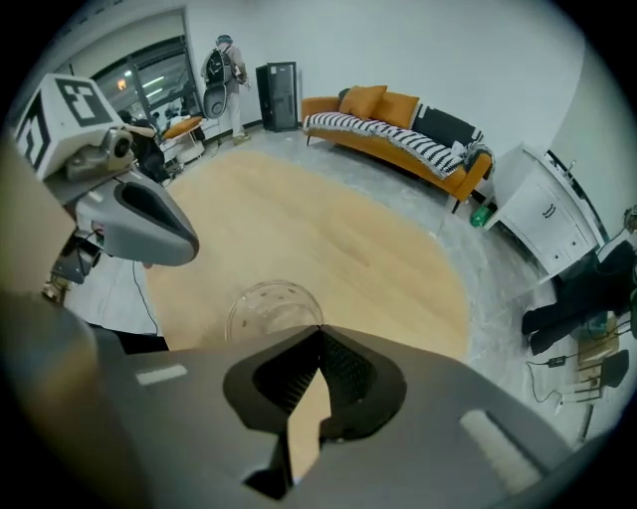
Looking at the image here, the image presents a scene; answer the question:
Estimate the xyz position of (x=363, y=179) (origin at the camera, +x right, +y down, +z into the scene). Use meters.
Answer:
(0.380, -0.604, 1.161)

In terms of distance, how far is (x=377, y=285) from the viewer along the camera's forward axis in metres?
0.223

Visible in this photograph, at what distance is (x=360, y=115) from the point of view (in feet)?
3.405

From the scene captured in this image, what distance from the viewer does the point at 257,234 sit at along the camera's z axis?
0.277m

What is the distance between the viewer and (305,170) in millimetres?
402

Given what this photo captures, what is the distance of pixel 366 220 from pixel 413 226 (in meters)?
0.107

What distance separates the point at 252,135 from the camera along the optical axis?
1.976 meters

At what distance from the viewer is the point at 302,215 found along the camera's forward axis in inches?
11.88

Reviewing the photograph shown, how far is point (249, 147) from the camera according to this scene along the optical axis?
1.677 meters

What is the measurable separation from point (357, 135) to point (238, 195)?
3.978 ft

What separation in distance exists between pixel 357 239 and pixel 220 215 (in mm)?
308

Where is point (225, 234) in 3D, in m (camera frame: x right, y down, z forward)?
(-0.189, -0.035, 0.277)

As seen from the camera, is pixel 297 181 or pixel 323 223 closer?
pixel 323 223

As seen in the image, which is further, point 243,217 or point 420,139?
point 420,139

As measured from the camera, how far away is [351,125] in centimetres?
103.7

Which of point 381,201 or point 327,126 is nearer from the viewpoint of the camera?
point 381,201

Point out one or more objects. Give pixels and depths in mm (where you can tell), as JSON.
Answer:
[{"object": "orange sofa", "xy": [398, 155], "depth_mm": 951}, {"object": "white cabinet", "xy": [542, 219]}, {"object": "cup", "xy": [266, 306]}]

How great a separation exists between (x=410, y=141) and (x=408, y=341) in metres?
1.270
